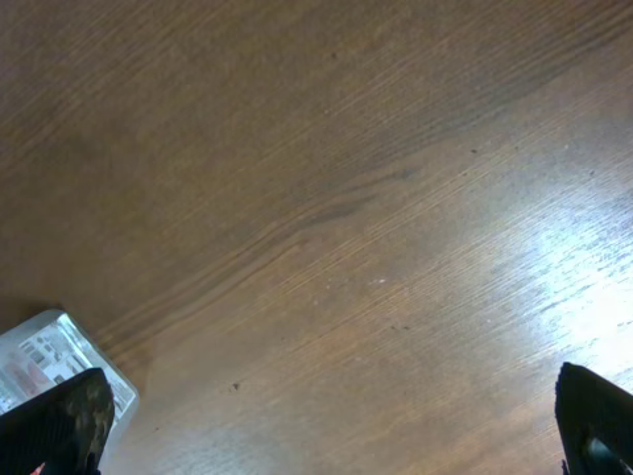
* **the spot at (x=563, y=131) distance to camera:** 31 cm
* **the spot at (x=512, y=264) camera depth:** 33 cm
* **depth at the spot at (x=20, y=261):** 35 cm
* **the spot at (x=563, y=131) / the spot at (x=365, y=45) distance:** 16 cm
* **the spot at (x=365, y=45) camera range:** 30 cm
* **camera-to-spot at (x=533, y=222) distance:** 32 cm
